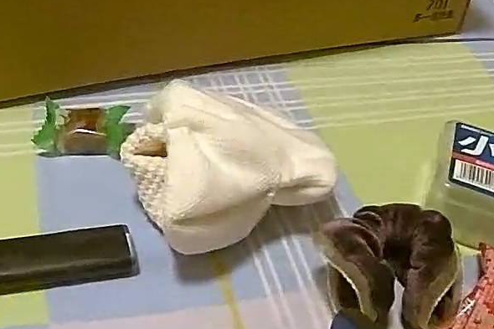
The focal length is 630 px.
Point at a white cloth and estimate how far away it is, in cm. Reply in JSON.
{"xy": [213, 161], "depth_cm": 23.1}
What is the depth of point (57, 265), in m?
0.240
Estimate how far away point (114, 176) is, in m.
0.292
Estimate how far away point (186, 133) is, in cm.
23.4
